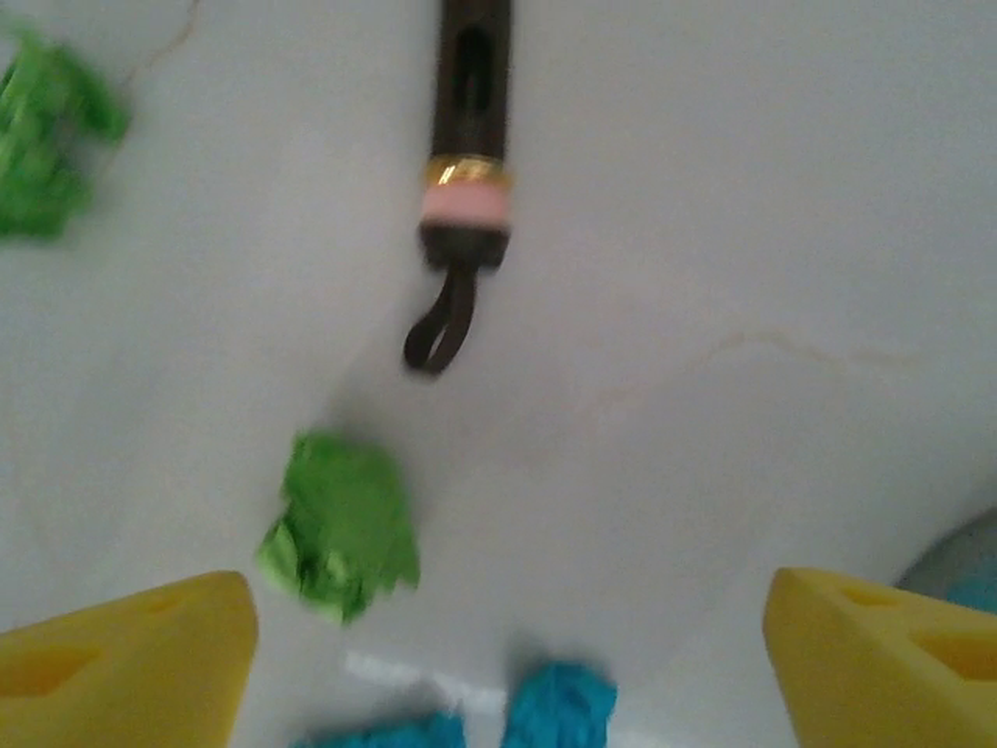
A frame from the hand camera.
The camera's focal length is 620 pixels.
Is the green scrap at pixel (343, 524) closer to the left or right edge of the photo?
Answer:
Left
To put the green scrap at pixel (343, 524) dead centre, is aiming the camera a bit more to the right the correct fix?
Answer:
No
